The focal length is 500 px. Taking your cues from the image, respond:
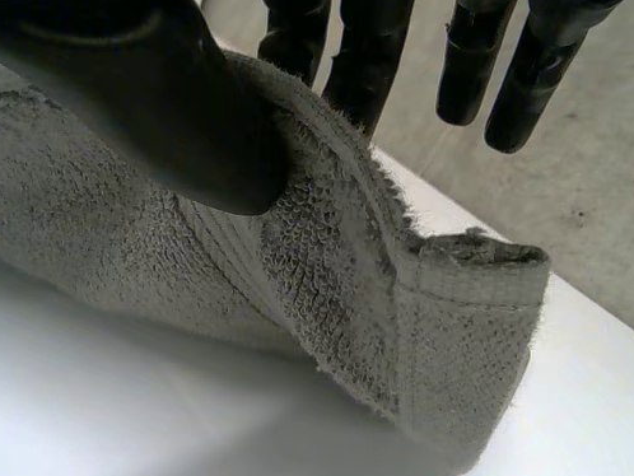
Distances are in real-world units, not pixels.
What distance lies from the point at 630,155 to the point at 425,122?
262 mm

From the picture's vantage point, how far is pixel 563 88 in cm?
61.0

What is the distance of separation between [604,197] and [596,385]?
0.805ft

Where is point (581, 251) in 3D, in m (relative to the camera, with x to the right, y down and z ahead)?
(0.322, 0.017, 0.615)

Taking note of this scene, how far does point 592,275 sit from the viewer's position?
60.9 centimetres

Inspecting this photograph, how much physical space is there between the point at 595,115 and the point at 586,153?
0.044 meters

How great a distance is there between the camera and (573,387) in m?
0.434

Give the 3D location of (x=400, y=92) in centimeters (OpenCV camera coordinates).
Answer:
(12.2, -21.4, 74.6)

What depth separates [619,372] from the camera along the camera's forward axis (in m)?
0.486

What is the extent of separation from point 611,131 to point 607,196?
74 millimetres

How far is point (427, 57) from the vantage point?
0.714 metres

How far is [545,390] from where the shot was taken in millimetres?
417

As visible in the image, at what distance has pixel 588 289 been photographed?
612 mm

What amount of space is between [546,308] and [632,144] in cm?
21.4

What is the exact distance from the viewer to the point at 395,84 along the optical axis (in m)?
0.748

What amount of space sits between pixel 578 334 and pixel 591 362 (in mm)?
43

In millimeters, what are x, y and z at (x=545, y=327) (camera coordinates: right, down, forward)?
(229, 90, 503)

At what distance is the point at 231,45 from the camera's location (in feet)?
3.148
